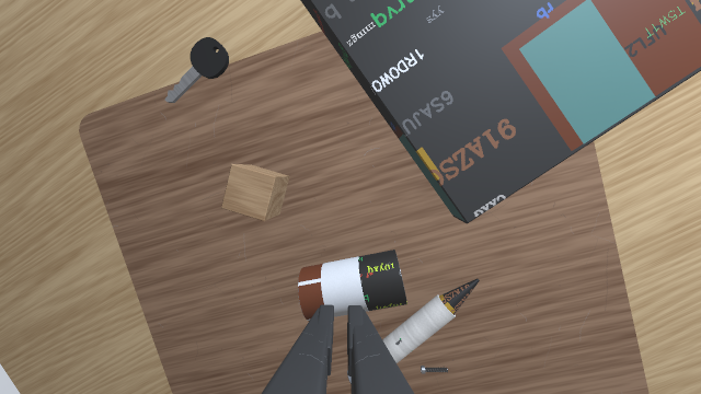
Operator: What's the straight distance from the block @ (254, 192) over to the battery @ (352, 284)? Give it in meters. Just the number.
Robot: 0.078
Operator: What's the straight distance from point (82, 20) over to point (168, 220)? Give it in meters. Just the number.
Robot: 0.149
Operator: What's the straight distance from point (377, 311) over to the key @ (202, 66)? Give it in meters. Just the number.
Robot: 0.203
Operator: What's the straight distance from point (555, 383) over to the bolt @ (433, 369)? Give it in meters. Just the number.
Robot: 0.083
Operator: What's the straight distance from the marker @ (426, 322) over to point (24, 129)? Give it in meters. Just the number.
Robot: 0.315
Operator: What's the straight distance from point (700, 354) over to point (199, 19)? Give it in meters. Just the number.
Robot: 0.392
Operator: How much more distant from the viewpoint is the bolt @ (433, 369) than the battery @ (352, 284)? Give it in meters. Just the number.
Robot: 0.031
Operator: Camera distance of the key @ (202, 66)? Give it in meters. Just the number.
Robot: 0.173
